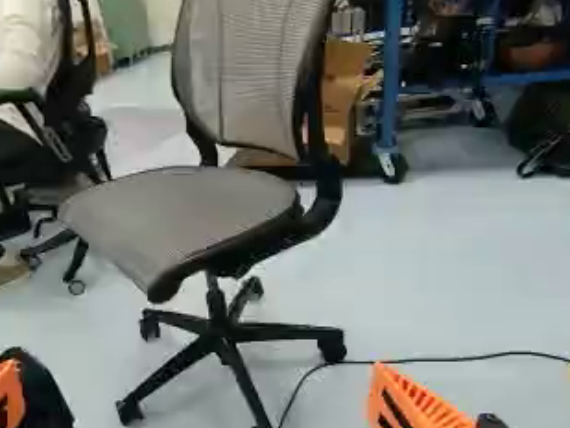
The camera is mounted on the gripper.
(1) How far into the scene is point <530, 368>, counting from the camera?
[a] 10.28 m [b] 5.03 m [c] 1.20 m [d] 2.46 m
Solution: c
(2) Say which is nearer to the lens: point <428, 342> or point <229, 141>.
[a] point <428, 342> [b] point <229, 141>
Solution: b
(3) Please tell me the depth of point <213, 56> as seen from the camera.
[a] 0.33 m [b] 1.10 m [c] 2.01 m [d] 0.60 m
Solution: b
